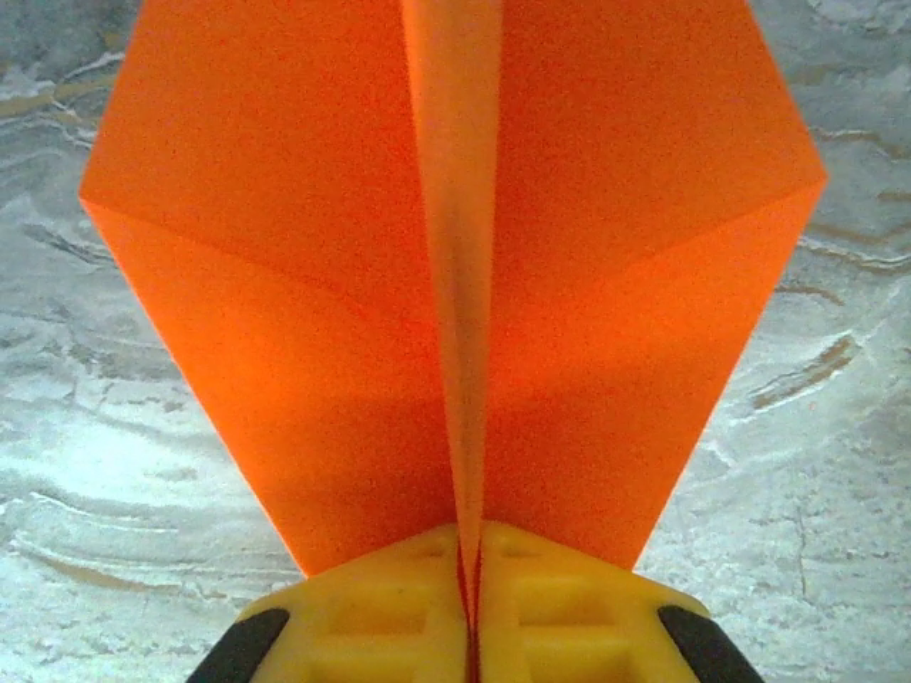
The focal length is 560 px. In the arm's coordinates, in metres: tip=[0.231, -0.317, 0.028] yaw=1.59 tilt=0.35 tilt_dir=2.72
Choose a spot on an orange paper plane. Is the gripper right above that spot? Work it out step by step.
Orange paper plane: at (272, 242)
Going straight down, the gripper lands at: (460, 520)
Error right in the picture ≈ -0.028 m
Error up in the picture ≈ 0.051 m
Picture right, in the arm's axes = (cos(yaw), sin(yaw)) = (cos(1.59), sin(1.59)) = (-0.019, 1.000)
Picture up, in the arm's axes = (-sin(yaw), cos(yaw)) = (-1.000, -0.019)
Move = error right · picture right + error up · picture up = -0.028 · (-0.019, 1.000) + 0.051 · (-1.000, -0.019) = (-0.050, -0.029) m
Goal = tip + move = (0.231, -0.317) + (-0.050, -0.029) = (0.181, -0.346) m
Distance to move = √((-0.050)² + (-0.029)²) = 0.058 m
Lined up (within 0.02 m)? 0.058 ≥ 0.02, so no
